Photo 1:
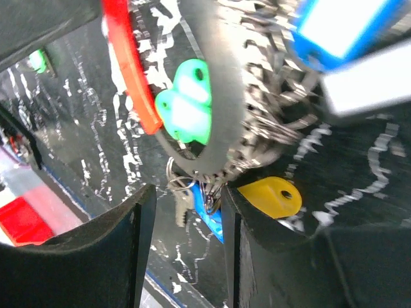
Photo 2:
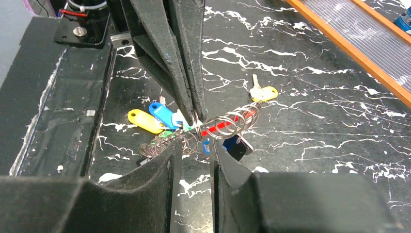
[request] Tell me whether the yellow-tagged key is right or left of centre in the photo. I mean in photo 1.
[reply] Right
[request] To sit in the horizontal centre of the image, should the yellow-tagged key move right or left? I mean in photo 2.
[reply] Right
